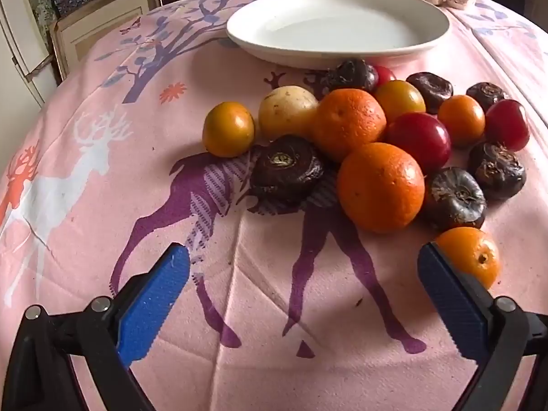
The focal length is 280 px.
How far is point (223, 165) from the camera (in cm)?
18.6
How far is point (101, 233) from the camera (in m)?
0.156
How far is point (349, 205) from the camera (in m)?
0.133
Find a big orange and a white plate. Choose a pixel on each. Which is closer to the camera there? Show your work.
Big orange: pixel (381, 187), depth: about 12.0 cm
White plate: pixel (315, 27), depth: about 31.1 cm
Depths: 12.0 < 31.1
Answer: big orange
